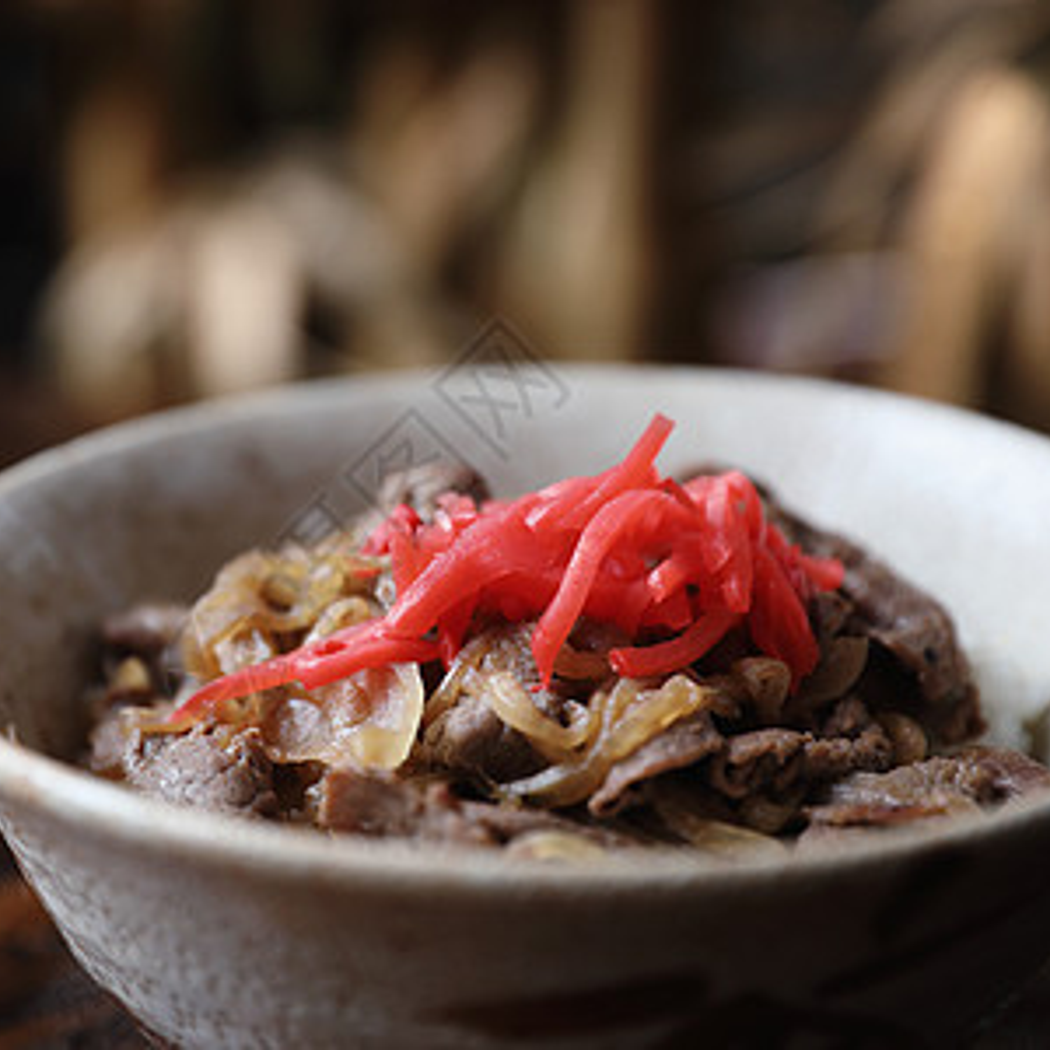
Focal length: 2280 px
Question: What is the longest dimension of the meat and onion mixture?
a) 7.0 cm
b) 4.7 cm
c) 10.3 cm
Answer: c) 10.3 cm

